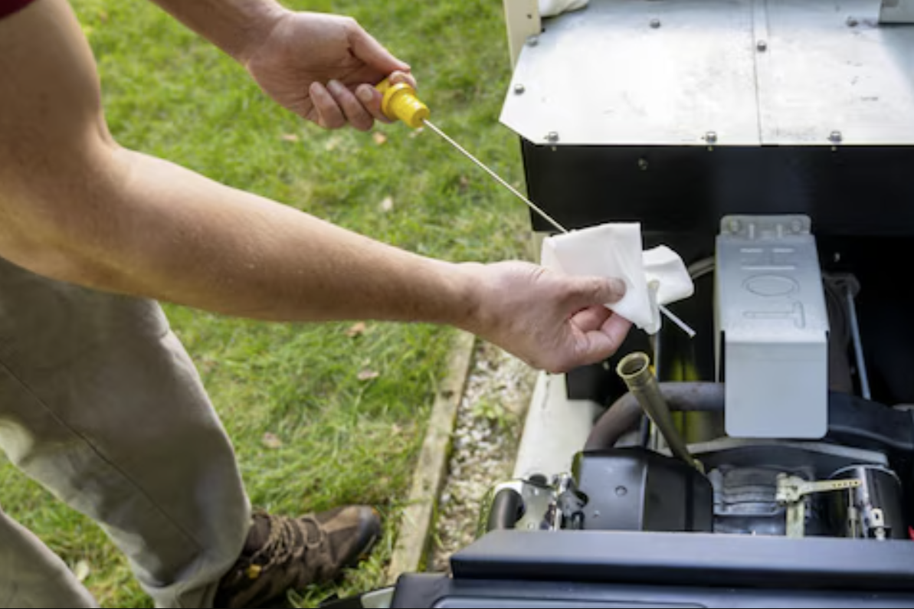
the black hose at (633, 411) - width - 0.1 ft
depth reading for the metal clamp at (798, 496) - 4.2 ft
the black hose at (633, 411) ↔ the metal dipstick rod at (420, 118) distance - 1.2 ft
